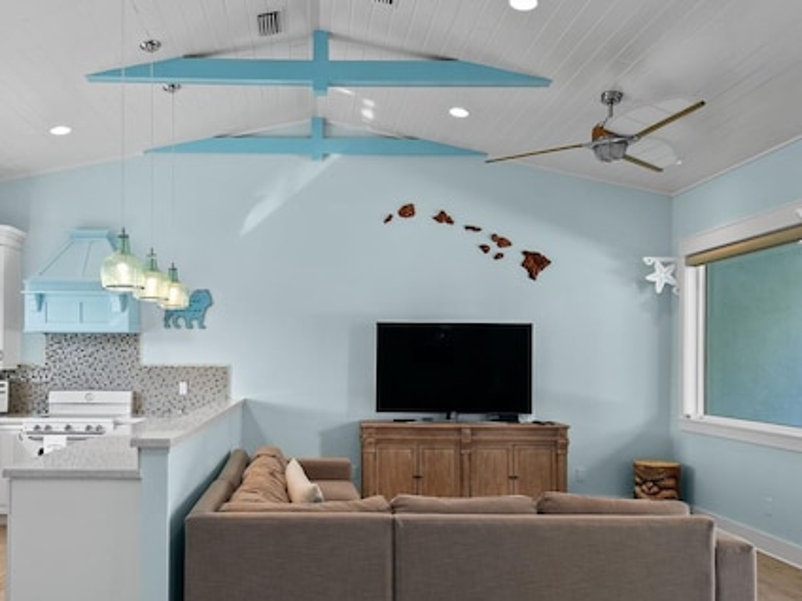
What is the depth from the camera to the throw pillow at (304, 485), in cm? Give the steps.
Edge pixels: (296, 459), (296, 504)
True size parallel to the image plane ≈ 23.0 cm
Apparent size = 504 − 459 = 45 px
Focal length ≈ 740 px
Depth = focal length × true size ÷ apparent size = 740 × 23.0 ÷ 45 = 378.2 cm
